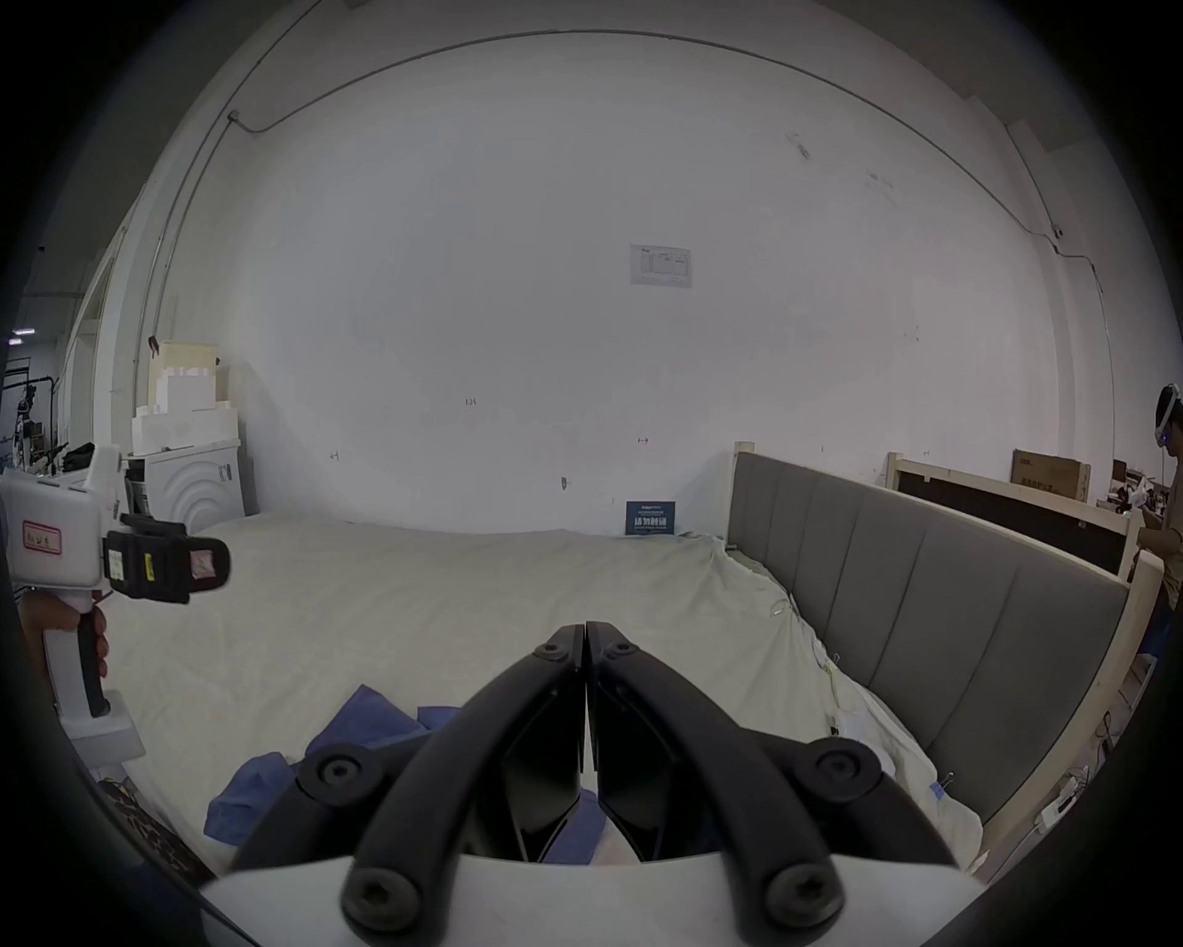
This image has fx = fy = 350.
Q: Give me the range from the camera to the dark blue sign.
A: 124.7cm
